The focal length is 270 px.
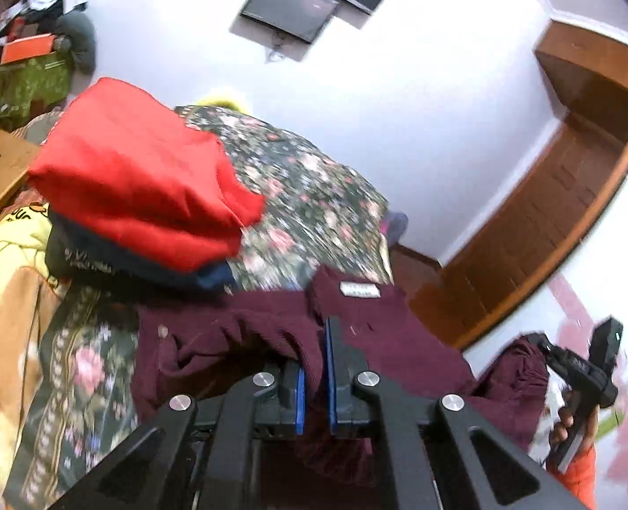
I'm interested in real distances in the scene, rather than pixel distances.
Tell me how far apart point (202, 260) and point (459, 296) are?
220.2 cm

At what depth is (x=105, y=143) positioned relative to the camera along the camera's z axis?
0.162 metres

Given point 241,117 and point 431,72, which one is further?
point 431,72

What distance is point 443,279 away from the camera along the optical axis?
2.197 meters

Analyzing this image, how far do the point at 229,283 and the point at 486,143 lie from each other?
6.625 feet

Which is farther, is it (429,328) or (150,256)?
(429,328)

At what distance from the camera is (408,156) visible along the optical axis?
158.0 cm

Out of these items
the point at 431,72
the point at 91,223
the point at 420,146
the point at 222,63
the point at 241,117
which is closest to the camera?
the point at 91,223

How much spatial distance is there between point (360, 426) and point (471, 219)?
2.442m

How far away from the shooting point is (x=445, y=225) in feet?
6.738

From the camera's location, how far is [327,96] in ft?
4.127

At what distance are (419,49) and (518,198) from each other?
4.530 ft

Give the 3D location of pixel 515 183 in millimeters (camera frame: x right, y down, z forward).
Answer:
(1663, -600, 1728)

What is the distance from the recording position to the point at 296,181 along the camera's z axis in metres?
0.705

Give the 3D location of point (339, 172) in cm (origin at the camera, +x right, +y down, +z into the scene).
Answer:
(7.7, -24.5, 78.1)

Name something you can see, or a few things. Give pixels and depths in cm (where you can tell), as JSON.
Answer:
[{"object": "maroon button-up shirt", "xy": [405, 340]}, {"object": "red garment", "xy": [140, 185], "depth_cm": 18.7}, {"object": "floral bedspread", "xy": [317, 202], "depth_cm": 72.9}]

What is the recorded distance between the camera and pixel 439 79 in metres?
1.223

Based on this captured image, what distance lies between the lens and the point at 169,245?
0.233 meters
